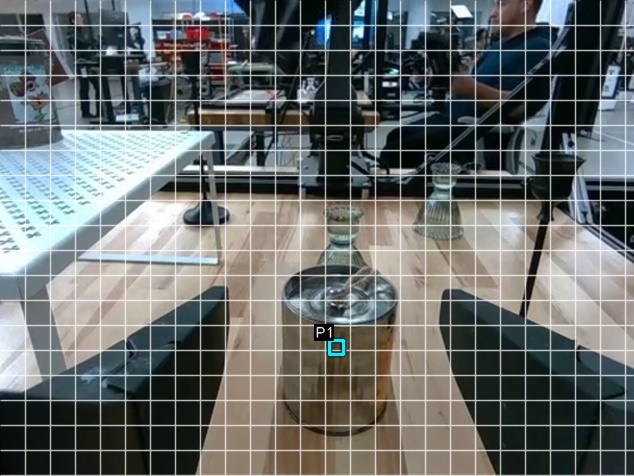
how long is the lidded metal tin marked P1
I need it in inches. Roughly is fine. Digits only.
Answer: 4
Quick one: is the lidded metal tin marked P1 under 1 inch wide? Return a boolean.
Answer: False
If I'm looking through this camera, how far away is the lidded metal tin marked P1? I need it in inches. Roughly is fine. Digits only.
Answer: 10
